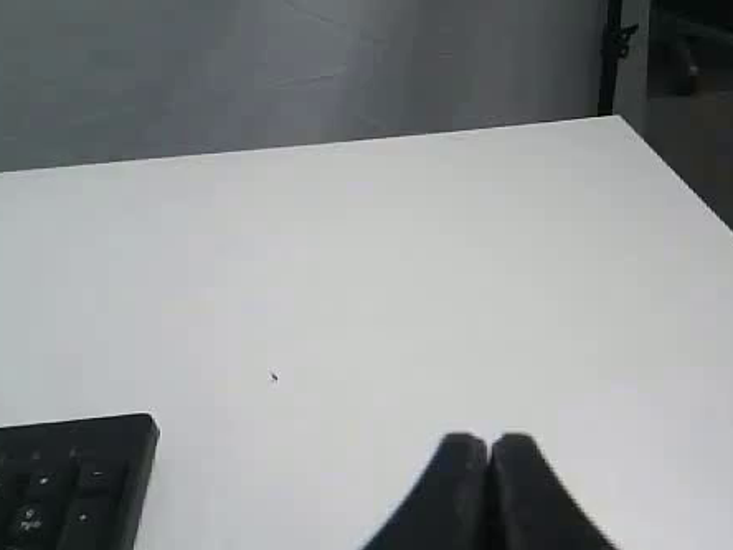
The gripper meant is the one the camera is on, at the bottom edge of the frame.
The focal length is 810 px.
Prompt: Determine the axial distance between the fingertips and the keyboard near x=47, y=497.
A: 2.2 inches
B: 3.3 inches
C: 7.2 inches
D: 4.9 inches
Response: C: 7.2 inches

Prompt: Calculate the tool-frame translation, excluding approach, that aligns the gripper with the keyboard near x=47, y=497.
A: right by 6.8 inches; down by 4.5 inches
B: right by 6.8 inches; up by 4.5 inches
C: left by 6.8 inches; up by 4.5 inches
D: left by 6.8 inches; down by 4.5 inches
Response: D: left by 6.8 inches; down by 4.5 inches

